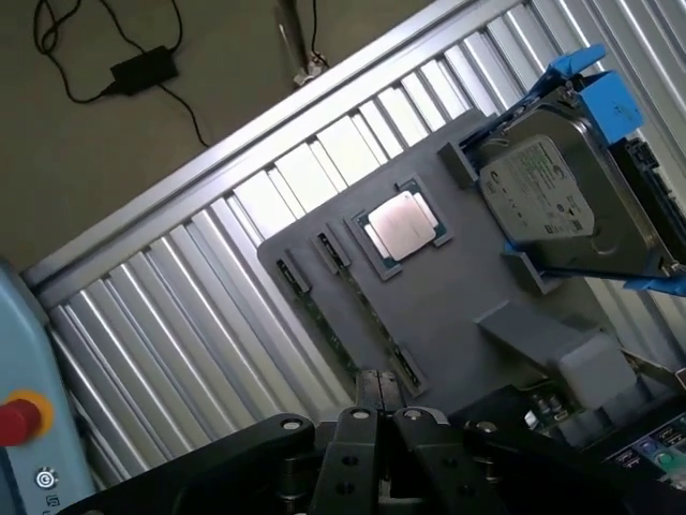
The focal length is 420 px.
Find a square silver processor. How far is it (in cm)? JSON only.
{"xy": [403, 224], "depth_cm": 31.4}
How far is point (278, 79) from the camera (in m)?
1.160
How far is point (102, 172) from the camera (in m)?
1.188
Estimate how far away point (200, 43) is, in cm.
116.0
